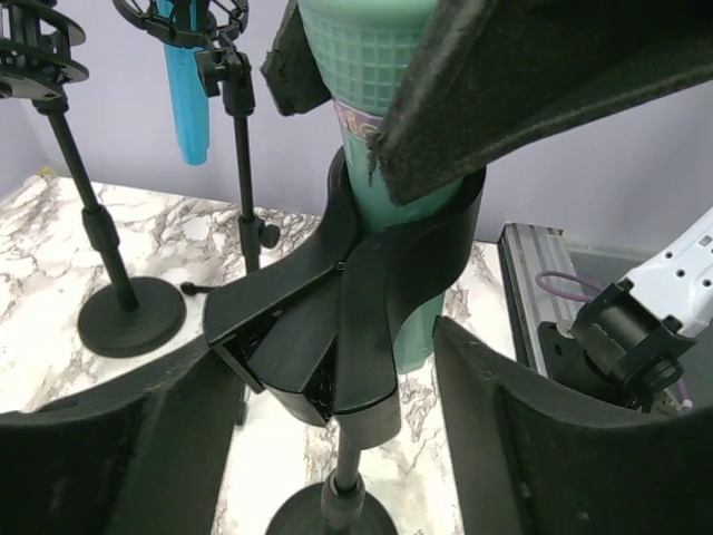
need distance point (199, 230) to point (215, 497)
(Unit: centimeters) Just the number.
54.3
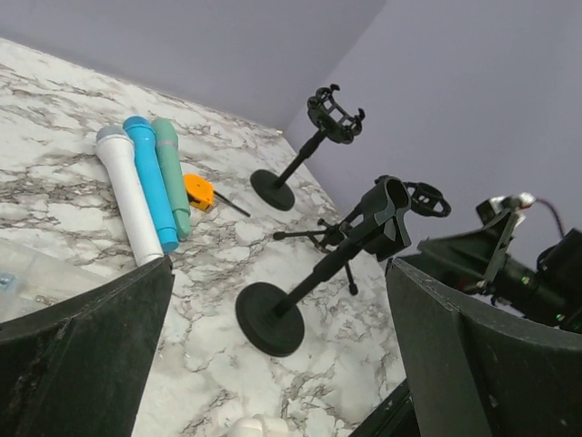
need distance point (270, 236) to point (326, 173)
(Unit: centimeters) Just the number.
42.9
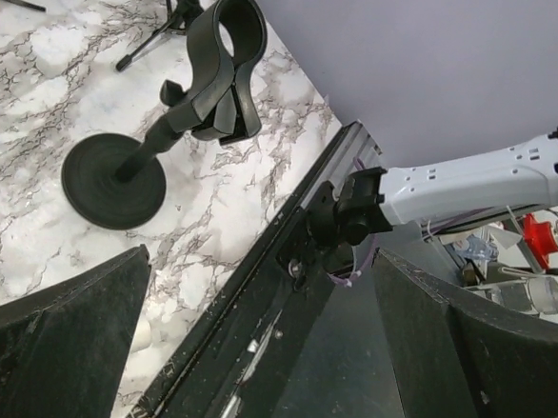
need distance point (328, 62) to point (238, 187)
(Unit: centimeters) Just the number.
36.8
